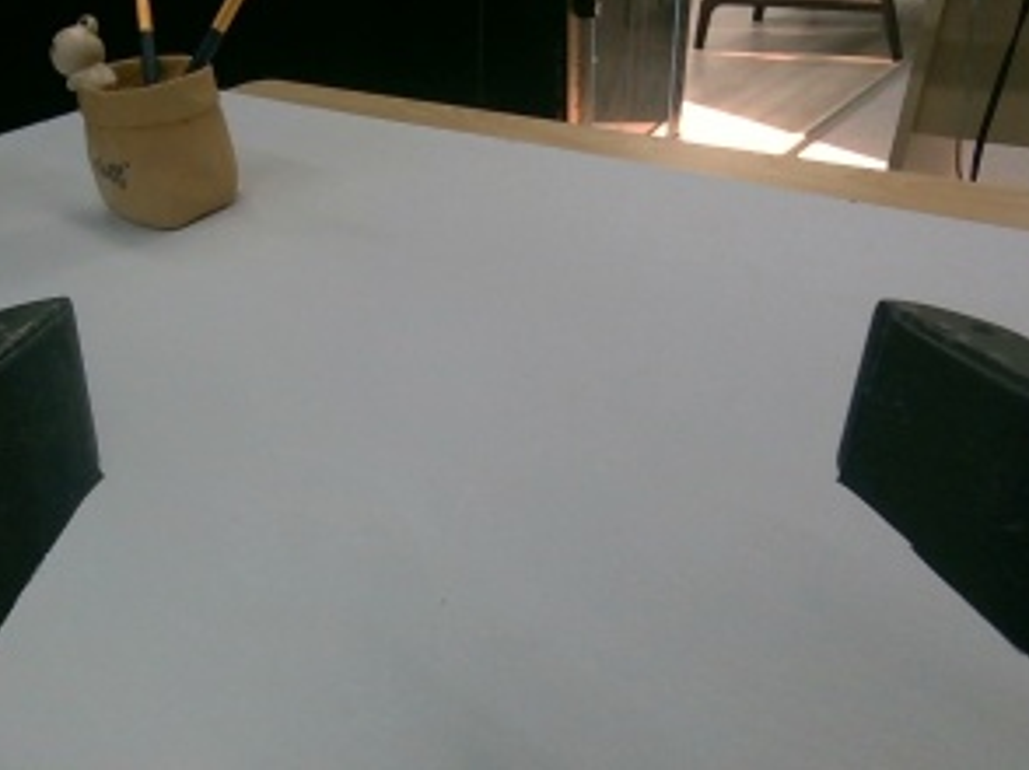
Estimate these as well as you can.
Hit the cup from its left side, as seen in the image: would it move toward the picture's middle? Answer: Yes.
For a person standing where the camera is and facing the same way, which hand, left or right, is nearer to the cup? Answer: Left.
